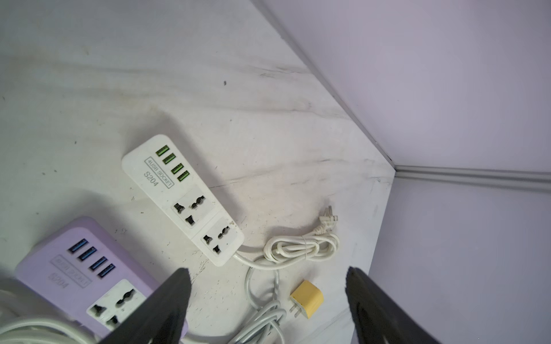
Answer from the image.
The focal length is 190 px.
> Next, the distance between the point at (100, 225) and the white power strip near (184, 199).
3.2 in.
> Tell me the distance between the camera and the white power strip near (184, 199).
8.3 in.
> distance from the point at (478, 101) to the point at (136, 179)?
19.6 in.
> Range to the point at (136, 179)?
7.4 in.
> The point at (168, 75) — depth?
8.6 in.
